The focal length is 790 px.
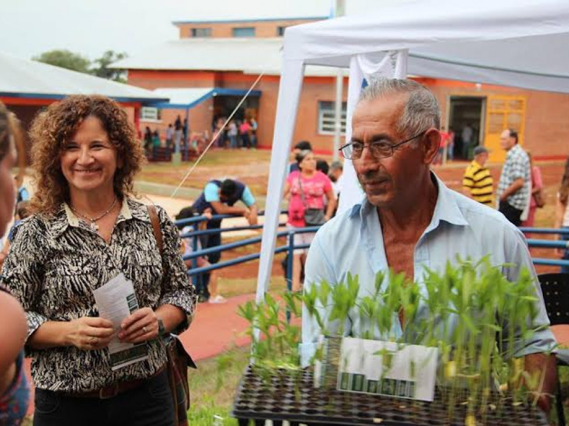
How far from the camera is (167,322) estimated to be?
2926mm

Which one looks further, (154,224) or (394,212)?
(154,224)

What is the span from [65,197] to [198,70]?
3930 centimetres

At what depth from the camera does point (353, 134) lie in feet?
7.66

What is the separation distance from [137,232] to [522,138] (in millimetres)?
38041

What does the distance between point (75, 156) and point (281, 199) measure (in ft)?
11.1

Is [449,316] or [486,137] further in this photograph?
[486,137]

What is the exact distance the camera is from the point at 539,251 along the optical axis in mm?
16166

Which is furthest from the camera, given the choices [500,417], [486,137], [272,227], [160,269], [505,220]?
[486,137]

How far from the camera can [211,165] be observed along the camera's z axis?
35.1 metres

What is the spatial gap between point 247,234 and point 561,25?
40.9 feet

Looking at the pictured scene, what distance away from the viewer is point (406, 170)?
2347 millimetres

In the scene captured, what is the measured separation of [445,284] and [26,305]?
162 cm

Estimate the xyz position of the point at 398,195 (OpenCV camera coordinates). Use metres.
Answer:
(0.34, -0.05, 2.35)

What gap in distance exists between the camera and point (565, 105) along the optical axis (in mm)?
39633

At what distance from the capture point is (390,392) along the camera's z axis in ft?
5.59

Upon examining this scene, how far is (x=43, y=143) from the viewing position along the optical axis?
115 inches

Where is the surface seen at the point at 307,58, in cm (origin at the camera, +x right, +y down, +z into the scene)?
(17, -117, 598)

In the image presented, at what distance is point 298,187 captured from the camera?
32.1 ft

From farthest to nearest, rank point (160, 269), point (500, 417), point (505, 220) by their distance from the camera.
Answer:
point (160, 269) → point (505, 220) → point (500, 417)

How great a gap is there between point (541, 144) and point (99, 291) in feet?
129

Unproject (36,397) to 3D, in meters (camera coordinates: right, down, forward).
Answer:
(-0.88, 0.66, 2.79)

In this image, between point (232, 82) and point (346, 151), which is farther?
point (232, 82)
